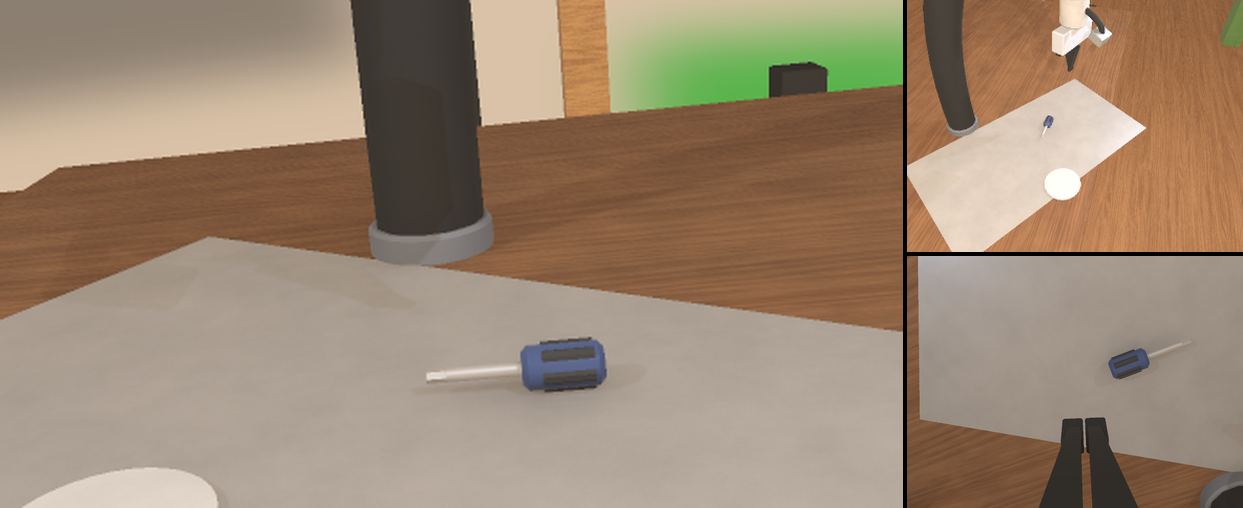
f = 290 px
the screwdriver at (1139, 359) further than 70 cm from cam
Nope
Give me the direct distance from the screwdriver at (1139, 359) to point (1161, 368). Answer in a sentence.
My estimate is 4.2 cm.
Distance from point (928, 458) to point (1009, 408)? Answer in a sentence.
It's about 13.4 cm.
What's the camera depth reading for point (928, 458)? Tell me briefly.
37.7 cm, roughly.
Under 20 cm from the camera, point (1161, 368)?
Nope
